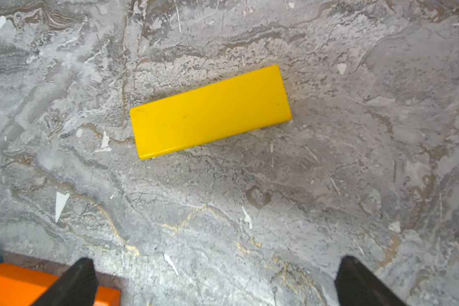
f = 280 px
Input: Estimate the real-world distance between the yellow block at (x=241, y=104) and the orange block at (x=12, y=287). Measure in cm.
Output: 17.9 centimeters.
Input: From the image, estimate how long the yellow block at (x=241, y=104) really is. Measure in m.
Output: 0.091 meters.
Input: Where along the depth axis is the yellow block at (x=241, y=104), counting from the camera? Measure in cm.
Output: 15.7 centimeters.
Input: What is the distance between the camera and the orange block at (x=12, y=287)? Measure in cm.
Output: 17.5 centimeters.
